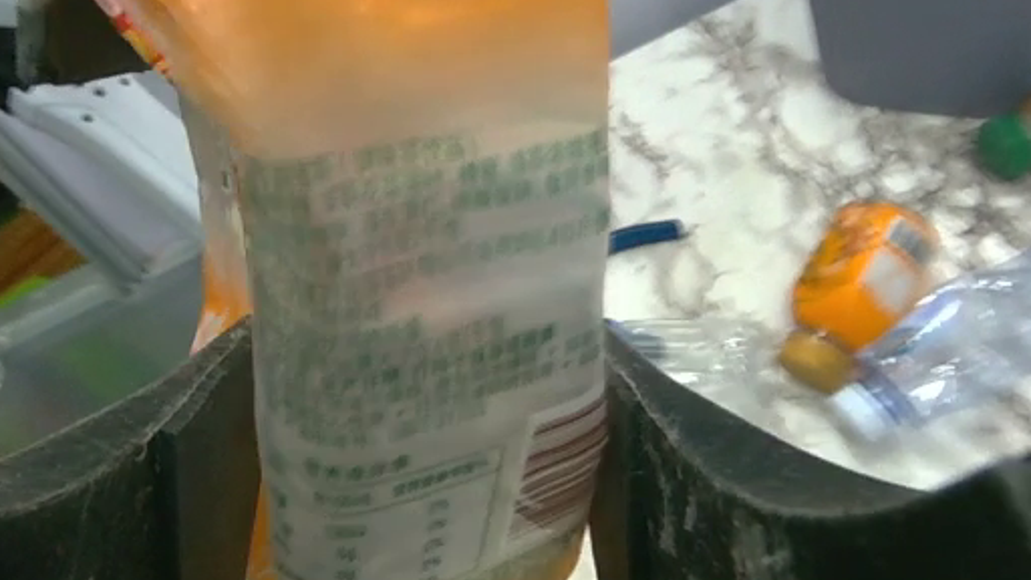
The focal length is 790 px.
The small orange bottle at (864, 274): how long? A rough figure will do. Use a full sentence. The actual length of the small orange bottle at (864, 274) is close to 5 inches.
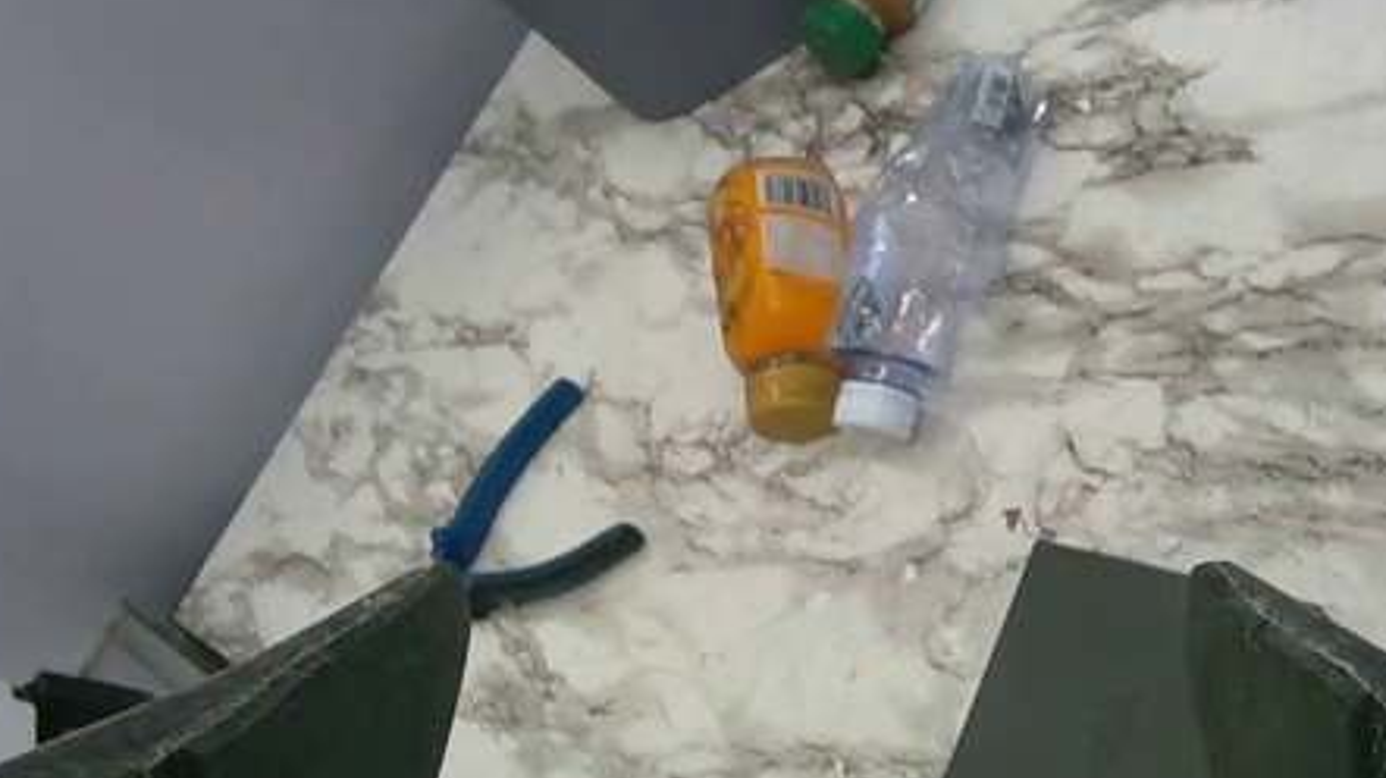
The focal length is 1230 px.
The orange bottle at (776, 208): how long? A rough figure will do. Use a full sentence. The actual length of the orange bottle at (776, 208) is close to 5 inches.
